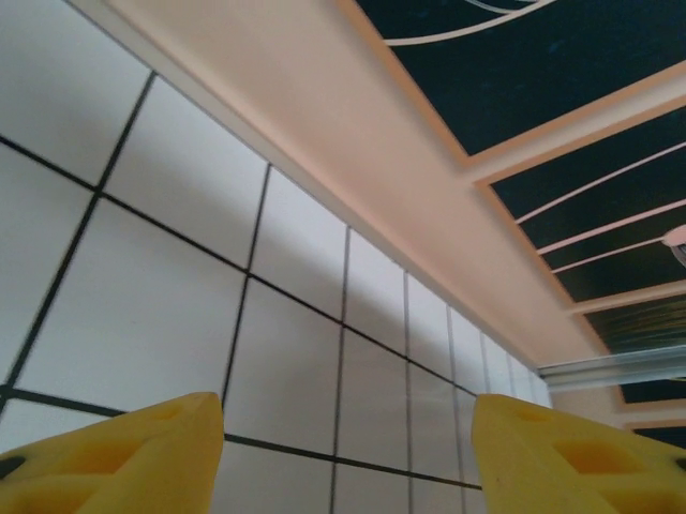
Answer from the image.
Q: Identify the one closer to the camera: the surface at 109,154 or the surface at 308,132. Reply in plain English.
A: The surface at 109,154 sits closer.
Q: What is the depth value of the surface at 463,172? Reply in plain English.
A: It's 38.7 centimetres away.
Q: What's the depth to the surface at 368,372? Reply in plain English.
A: Somewhere near 35.1 centimetres.
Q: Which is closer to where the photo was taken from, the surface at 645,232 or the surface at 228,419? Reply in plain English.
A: The surface at 228,419, by the look of it.
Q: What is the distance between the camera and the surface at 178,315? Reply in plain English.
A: It's roughly 22.9 centimetres from the lens.
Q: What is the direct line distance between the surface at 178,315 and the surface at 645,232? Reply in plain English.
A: About 47.4 centimetres, straight-line.
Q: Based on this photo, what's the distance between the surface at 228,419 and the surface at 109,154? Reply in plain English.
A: The distance is about 15.8 centimetres.
